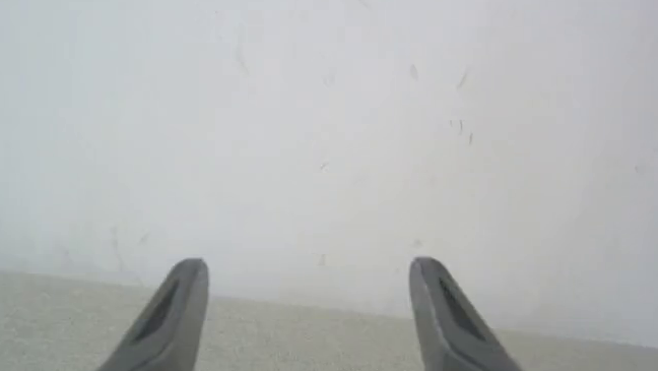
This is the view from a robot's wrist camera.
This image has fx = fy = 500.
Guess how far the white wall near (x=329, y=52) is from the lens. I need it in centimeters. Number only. 57.6
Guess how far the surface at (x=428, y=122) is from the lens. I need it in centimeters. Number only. 62.0
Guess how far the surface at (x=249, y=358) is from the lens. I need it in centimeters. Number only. 40.0
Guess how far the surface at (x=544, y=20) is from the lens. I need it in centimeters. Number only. 59.9
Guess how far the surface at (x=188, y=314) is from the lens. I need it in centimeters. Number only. 8.7
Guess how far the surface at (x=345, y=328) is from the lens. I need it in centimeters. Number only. 48.4
